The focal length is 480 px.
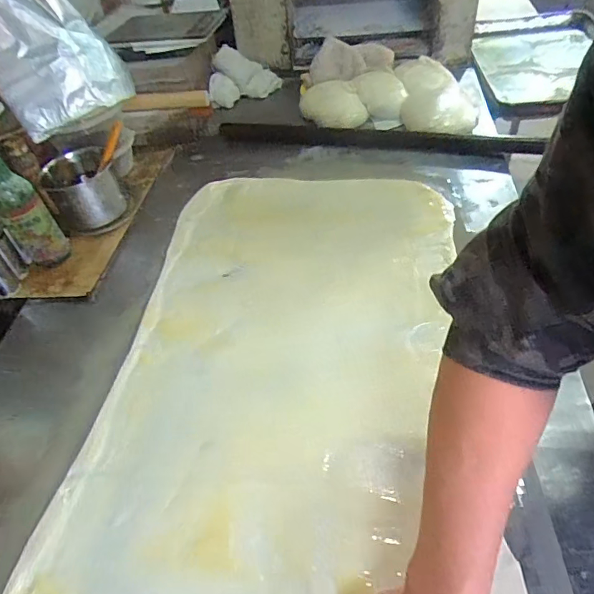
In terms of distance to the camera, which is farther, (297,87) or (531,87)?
(531,87)

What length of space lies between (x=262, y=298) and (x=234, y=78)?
724 mm

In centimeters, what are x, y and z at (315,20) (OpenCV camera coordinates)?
(4.8, -72.6, 124.9)

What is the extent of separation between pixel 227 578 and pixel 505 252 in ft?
1.321

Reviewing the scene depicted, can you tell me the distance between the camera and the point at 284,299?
28.21 inches

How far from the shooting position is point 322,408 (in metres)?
0.587

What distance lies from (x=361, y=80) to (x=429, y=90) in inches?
6.24

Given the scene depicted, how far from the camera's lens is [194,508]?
1.688ft

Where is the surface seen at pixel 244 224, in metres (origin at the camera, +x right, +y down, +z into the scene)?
(-0.091, -0.127, 0.831)

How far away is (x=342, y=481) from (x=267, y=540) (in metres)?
0.098

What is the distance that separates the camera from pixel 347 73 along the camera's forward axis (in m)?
1.127

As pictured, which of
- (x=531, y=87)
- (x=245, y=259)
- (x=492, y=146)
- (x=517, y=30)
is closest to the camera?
(x=245, y=259)

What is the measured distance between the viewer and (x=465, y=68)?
4.082 feet

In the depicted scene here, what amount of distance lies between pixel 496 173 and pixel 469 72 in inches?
19.83

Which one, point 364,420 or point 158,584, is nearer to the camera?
point 158,584

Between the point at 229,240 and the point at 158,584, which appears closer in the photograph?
the point at 158,584

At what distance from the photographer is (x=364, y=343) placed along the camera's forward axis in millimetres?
650

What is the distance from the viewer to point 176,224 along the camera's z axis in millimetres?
871

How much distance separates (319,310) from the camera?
0.697 metres

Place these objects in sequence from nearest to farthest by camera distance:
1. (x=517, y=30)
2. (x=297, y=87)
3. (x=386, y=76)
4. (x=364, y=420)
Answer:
(x=364, y=420) < (x=386, y=76) < (x=297, y=87) < (x=517, y=30)

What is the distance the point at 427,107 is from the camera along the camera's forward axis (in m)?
1.013

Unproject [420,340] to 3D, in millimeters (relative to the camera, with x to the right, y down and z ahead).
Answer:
(166, 59, 637)

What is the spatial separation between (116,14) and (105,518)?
3.592 ft
